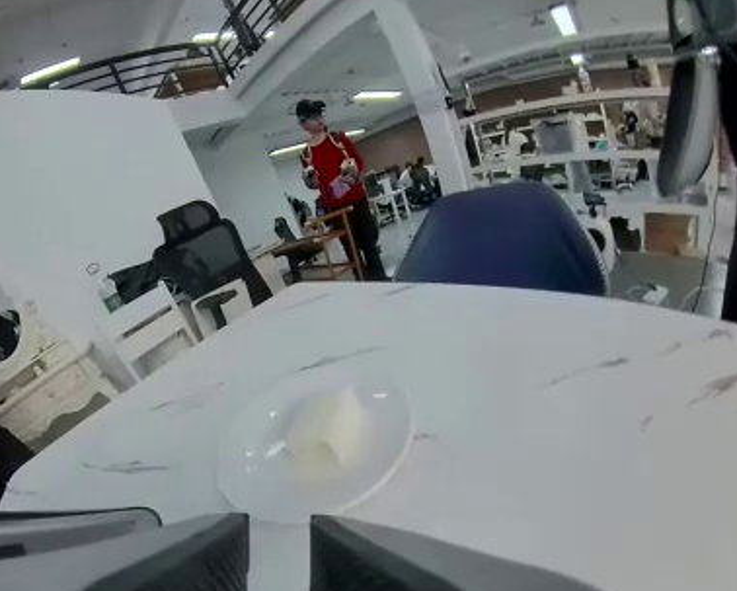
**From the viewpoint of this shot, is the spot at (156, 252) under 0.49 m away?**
nope

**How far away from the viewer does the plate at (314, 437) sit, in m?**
approximately 0.176 m

